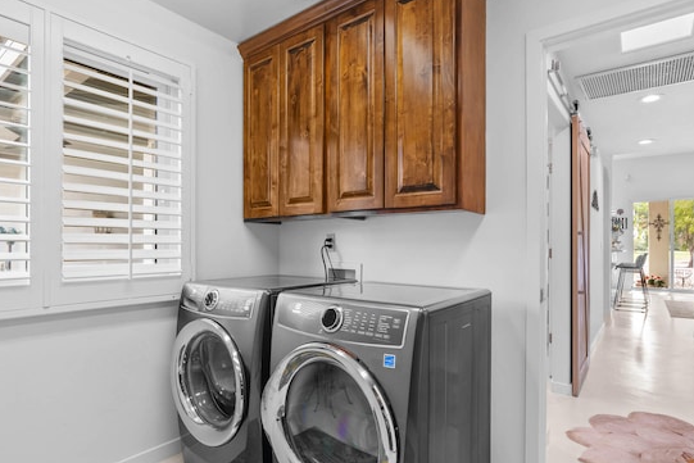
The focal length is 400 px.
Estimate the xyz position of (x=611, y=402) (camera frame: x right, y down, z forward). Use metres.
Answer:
(2.03, 1.31, 2.92)

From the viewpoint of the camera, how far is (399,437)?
4.13ft

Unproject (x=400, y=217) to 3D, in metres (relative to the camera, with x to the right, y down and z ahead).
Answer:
(0.32, -0.08, 2.31)

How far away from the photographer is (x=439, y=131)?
5.72ft

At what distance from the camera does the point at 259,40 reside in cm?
255

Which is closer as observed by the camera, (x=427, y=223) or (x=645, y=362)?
(x=427, y=223)

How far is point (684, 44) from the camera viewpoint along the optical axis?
2.56 m

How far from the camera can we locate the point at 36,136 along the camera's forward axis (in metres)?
1.85

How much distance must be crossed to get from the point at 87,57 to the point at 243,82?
2.98 ft

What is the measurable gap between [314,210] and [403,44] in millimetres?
948

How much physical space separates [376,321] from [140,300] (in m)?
1.44

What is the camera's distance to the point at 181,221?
7.82 feet

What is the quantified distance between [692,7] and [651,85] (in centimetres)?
207

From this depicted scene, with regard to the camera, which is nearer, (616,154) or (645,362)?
(645,362)

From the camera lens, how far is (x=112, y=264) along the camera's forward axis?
2.15 m

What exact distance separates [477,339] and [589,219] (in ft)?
9.88

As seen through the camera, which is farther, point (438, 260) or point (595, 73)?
point (595, 73)

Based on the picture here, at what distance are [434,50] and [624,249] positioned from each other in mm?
9291

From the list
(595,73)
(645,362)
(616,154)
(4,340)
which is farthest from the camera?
(616,154)

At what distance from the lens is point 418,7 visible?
1820 millimetres

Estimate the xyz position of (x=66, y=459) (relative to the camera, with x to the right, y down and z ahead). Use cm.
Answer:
(-132, 108, 190)

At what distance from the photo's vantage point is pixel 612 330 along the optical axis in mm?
5223

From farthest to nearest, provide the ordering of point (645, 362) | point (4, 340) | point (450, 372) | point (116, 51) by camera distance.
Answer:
1. point (645, 362)
2. point (116, 51)
3. point (4, 340)
4. point (450, 372)
